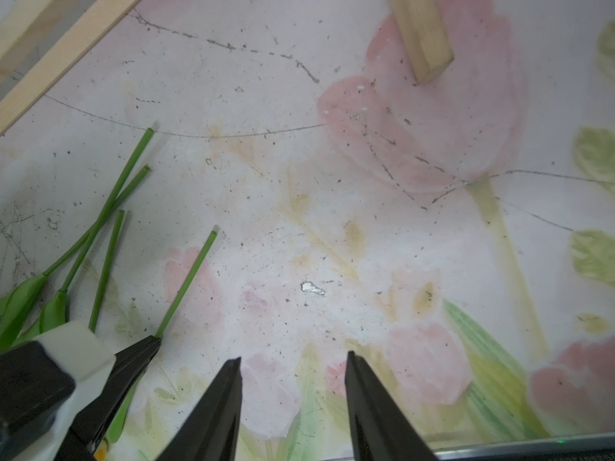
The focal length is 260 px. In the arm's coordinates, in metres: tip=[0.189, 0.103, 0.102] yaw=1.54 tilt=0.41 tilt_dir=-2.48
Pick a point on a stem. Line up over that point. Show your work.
Stem: at (480, 191)
Going straight down, the gripper lands at: (328, 281)
Gap right in the picture ≈ 0.087 m
Gap up in the picture ≈ 0.061 m
Picture right, in the arm's axes = (cos(yaw), sin(yaw)) = (cos(1.54), sin(1.54)) = (0.031, 1.000)
Picture up, in the arm's axes = (-sin(yaw), cos(yaw)) = (-1.000, 0.031)
Move = gap right * picture right + gap up * picture up = 0.087 * (0.031, 1.000) + 0.061 * (-1.000, 0.031) = (-0.058, 0.089) m
Goal = tip + move = (0.189, 0.103) + (-0.058, 0.089) = (0.131, 0.192) m
Length of the move = sqrt((-0.058)^2 + 0.089^2) = 0.106 m
Lined up already (within 0.02 m)? 0.106 >= 0.02, so no
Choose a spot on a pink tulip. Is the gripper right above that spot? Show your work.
Pink tulip: at (426, 356)
Going straight down, the gripper lands at: (328, 281)
Gap right in the picture ≈ 0.068 m
Gap up in the picture ≈ -0.044 m
Picture right, in the arm's axes = (cos(yaw), sin(yaw)) = (cos(1.54), sin(1.54)) = (0.031, 1.000)
Picture up, in the arm's axes = (-sin(yaw), cos(yaw)) = (-1.000, 0.031)
Move = gap right * picture right + gap up * picture up = 0.068 * (0.031, 1.000) + (-0.044) * (-1.000, 0.031) = (0.046, 0.067) m
Goal = tip + move = (0.189, 0.103) + (0.046, 0.067) = (0.235, 0.170) m
Length of the move = sqrt(0.046^2 + 0.067^2) = 0.081 m
Lined up (within 0.02 m)? 0.081 >= 0.02, so no
